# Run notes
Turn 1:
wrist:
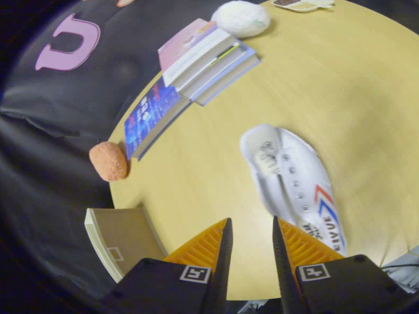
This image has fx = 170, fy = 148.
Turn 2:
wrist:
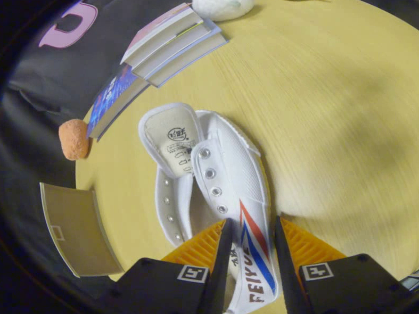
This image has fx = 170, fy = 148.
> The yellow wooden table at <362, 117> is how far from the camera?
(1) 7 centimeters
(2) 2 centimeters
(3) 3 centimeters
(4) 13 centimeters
4
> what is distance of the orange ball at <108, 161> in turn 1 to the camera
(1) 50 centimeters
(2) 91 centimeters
1
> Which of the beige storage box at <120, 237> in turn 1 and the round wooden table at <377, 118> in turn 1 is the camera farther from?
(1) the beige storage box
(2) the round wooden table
1
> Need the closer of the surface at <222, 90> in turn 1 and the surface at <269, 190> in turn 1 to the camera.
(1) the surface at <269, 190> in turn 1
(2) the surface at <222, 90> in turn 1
1
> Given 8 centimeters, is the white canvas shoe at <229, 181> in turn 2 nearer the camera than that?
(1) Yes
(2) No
2
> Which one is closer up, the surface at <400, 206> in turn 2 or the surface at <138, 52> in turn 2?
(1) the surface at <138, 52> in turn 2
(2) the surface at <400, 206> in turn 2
2
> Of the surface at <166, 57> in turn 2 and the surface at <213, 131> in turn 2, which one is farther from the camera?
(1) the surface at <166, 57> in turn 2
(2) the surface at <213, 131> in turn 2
1
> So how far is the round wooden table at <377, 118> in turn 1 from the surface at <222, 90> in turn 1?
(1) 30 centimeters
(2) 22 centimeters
1
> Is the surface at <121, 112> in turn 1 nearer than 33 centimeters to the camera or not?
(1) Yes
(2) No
2
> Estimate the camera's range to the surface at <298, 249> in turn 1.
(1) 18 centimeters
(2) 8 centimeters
2
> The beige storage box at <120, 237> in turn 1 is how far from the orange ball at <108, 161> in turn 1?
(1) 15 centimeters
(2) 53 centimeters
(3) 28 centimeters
3
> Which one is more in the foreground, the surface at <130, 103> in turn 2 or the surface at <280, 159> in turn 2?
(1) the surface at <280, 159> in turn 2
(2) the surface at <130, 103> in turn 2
1
